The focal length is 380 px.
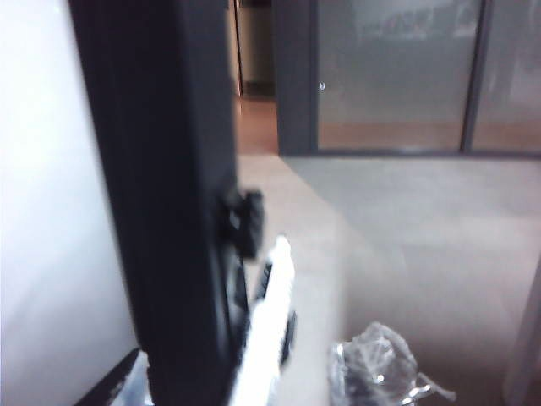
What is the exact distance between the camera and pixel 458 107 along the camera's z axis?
2654mm

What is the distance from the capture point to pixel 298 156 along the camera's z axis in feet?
9.692

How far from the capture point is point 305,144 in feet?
9.449

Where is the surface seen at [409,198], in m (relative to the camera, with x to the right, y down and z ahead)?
(0.774, -0.020, 2.220)

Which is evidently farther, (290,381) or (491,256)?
(491,256)

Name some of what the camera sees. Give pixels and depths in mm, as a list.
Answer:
- post (161, 170): 101 mm
- blurred slim white marker pen (269, 321): 140 mm
- black clamp (244, 222): 114 mm

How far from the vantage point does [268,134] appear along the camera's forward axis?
3.212 meters

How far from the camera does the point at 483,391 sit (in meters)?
1.072

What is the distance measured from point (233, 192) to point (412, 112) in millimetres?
2842

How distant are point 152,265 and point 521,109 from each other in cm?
306.8

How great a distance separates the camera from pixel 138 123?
3.79 inches

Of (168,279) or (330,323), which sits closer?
(168,279)

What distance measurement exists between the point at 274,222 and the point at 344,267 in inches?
20.29

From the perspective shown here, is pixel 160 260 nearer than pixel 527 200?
Yes

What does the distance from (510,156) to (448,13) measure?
1.085 metres

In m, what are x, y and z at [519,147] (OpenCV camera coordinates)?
(1.704, -0.378, 2.697)

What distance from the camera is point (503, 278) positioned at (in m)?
1.508

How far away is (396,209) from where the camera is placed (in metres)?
2.101
